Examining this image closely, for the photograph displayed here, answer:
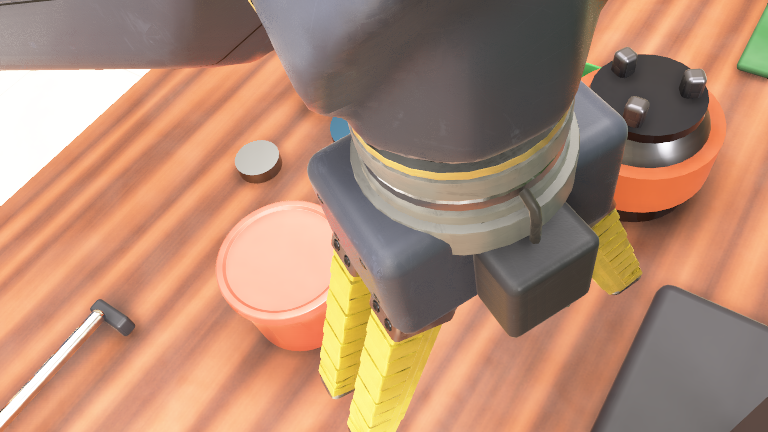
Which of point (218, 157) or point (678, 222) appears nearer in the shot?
point (678, 222)

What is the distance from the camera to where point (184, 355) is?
49.0 centimetres

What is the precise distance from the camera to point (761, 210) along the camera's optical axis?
0.501 meters

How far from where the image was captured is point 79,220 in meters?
0.576

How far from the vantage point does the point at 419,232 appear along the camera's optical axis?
7.28 inches

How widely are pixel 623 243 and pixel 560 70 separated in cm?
15.3

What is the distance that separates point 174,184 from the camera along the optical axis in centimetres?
58.7

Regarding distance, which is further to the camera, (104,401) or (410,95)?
(104,401)

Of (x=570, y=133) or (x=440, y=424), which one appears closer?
(x=570, y=133)

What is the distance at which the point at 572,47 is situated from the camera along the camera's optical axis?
5.37 inches

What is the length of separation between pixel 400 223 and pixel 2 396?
0.439 meters

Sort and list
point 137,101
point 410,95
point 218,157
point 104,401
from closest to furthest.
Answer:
point 410,95 < point 104,401 < point 218,157 < point 137,101

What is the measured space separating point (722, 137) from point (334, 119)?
0.299 metres

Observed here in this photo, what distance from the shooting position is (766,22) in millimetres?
602

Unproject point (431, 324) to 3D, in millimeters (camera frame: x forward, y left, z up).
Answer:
(226, -16, -38)

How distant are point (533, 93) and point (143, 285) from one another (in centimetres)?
45.7

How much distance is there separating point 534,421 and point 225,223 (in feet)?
0.966

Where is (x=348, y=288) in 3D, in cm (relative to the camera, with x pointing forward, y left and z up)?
(24.7, 1.3, -2.7)

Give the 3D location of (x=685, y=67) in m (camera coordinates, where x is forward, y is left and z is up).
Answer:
(0.472, -0.218, 0.107)

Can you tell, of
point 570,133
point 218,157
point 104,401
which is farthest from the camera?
point 218,157

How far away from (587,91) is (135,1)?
132 millimetres

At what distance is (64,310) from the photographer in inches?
20.68

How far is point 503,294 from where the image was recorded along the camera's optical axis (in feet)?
0.616
